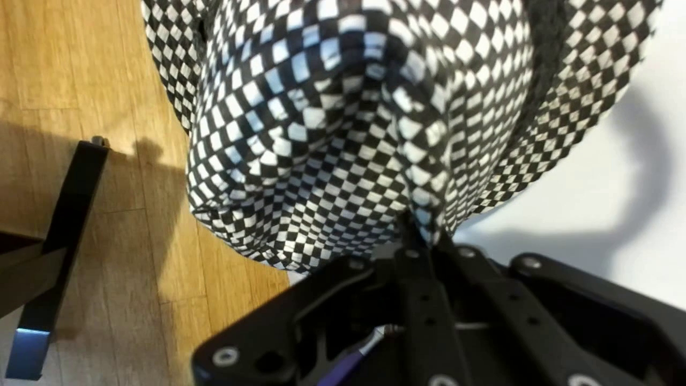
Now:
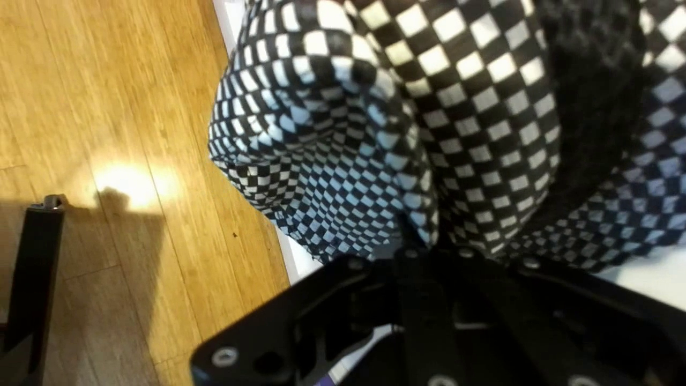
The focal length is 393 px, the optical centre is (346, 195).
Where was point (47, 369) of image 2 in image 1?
[66, 292]
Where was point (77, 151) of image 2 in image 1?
[125, 104]
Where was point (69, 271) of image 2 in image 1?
[100, 206]
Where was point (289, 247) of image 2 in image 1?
hidden
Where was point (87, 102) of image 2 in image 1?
[140, 63]
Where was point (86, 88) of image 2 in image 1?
[141, 51]
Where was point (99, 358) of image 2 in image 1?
[113, 290]
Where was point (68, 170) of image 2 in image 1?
[114, 119]
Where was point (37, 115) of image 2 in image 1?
[96, 67]
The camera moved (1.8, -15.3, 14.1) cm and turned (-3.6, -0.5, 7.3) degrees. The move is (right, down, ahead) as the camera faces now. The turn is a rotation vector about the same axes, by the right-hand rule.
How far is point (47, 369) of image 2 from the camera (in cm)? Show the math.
Same point in image 1: (66, 292)
Lens distortion: small
Corrected for the turn = (66, 292) rotated by (3.6, 0.5, -7.3) degrees = (88, 299)
Parallax in y = 299 - 369 = -70 px
Pixels from centre = 299 - 195 = 104 px
Depth = (focal length × move down - pixels from centre × move ahead) / parallax = (393 × (-15.3) - 104 × 14.1) / (-70) = (-6012.9 - 1466.4) / (-70) = -7479.3 / (-70) = 106.8 cm
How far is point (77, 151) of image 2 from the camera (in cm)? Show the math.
Same point in image 1: (125, 104)
Lens distortion: small
Corrected for the turn = (125, 104) rotated by (3.6, 0.5, -7.3) degrees = (115, 107)
Parallax in y = 107 - 151 = -44 px
Pixels from centre = 107 - 195 = -88 px
Depth = (focal length × move down - pixels from centre × move ahead) / parallax = (393 × (-15.3) - (-88) × 14.1) / (-44) = (-6012.9 - (-1240.8)) / (-44) = -4772.1 / (-44) = 108.5 cm
